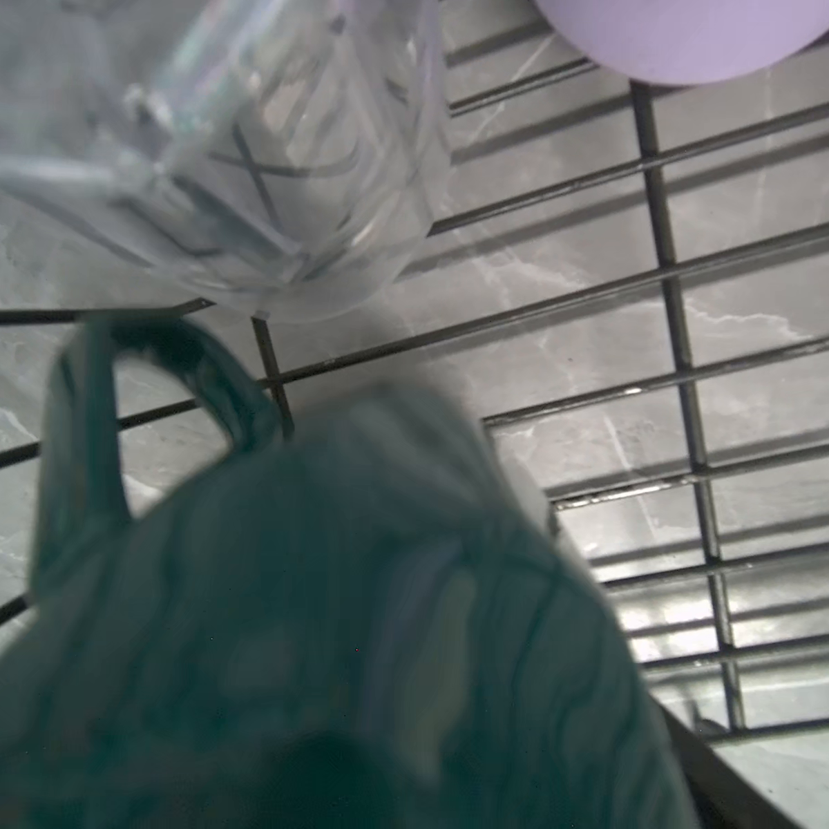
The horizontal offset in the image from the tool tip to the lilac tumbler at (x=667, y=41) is 0.063 m right.
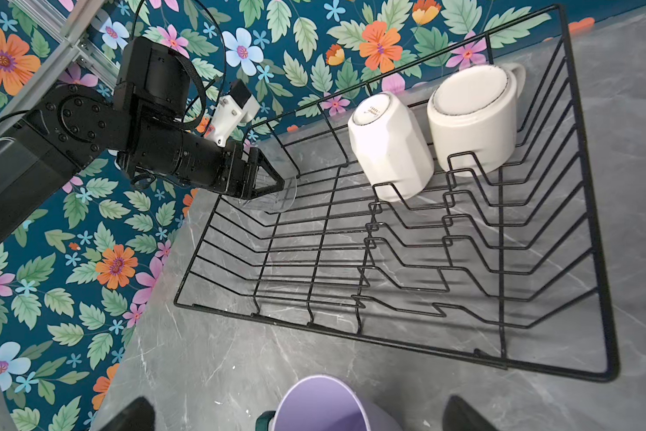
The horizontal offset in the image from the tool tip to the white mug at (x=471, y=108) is 0.182 m right.
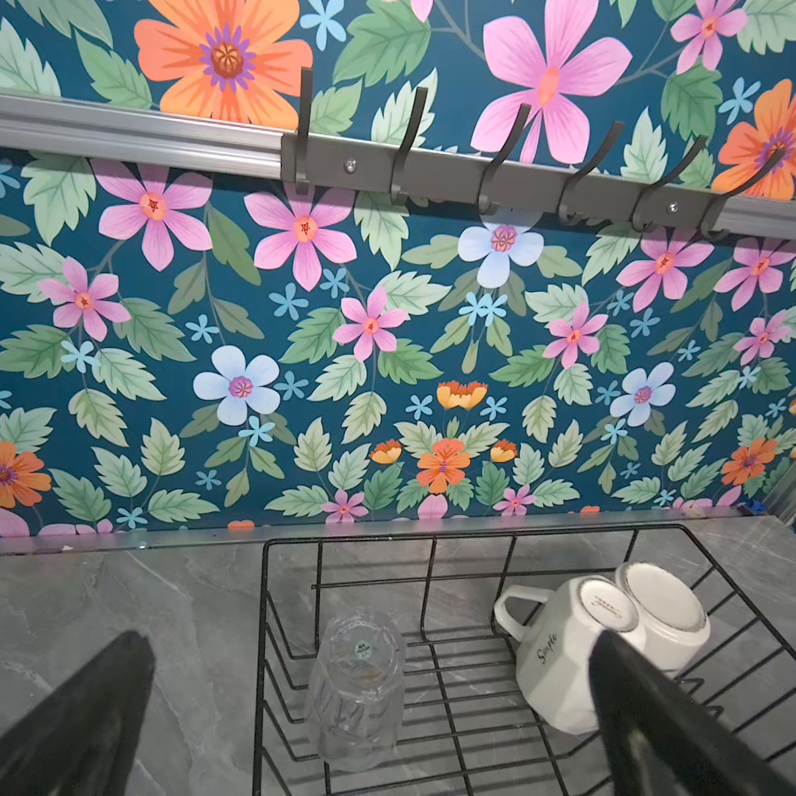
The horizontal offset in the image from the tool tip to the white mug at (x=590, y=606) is 0.172 m right.
